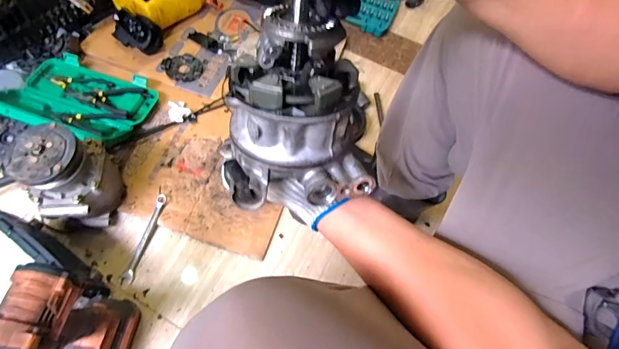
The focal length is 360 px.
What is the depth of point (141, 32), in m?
0.879
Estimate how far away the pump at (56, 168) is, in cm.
64.8
